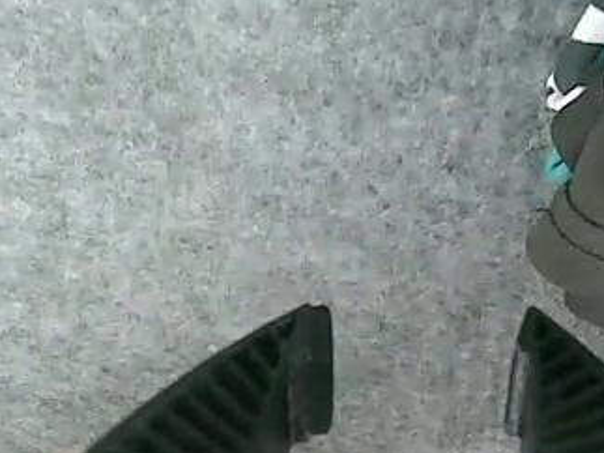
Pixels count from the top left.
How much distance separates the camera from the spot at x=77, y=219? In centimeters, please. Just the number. 22.4
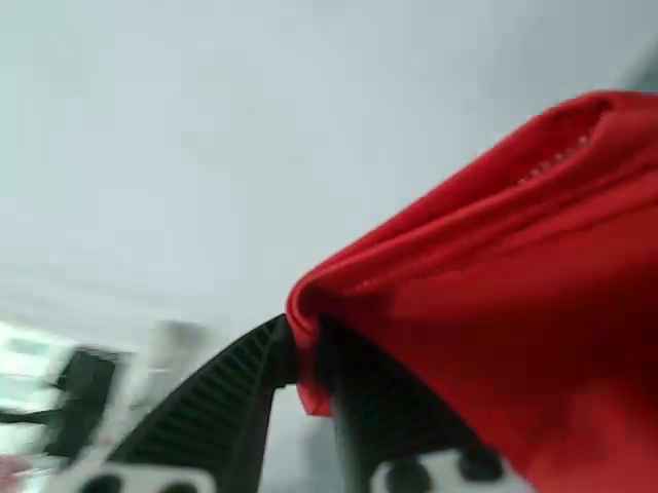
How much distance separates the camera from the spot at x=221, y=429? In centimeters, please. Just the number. 8.7
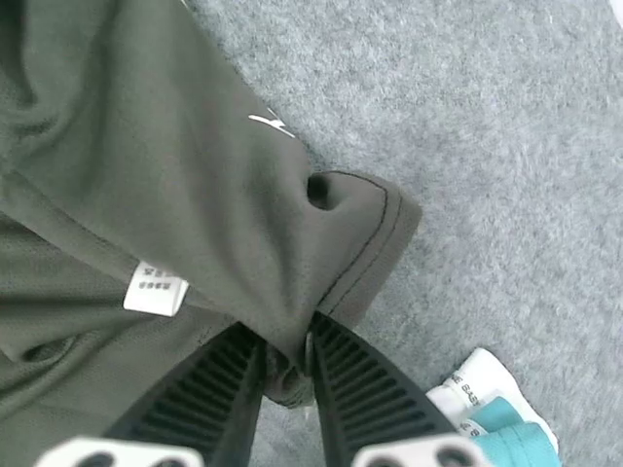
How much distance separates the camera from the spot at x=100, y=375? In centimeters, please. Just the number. 15.5
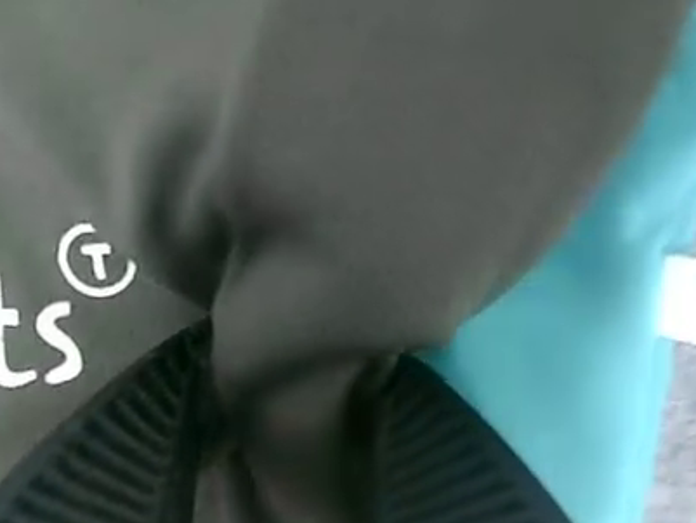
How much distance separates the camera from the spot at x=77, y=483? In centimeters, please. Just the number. 9.3
